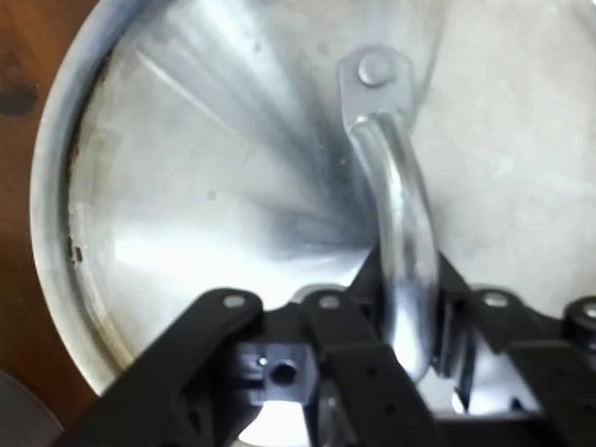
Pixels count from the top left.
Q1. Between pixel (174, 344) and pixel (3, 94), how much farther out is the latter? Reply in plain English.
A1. Looks like 0.112 meters.

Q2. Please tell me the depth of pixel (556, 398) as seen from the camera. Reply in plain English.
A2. Around 0.092 meters.

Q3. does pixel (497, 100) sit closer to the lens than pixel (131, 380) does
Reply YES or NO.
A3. NO

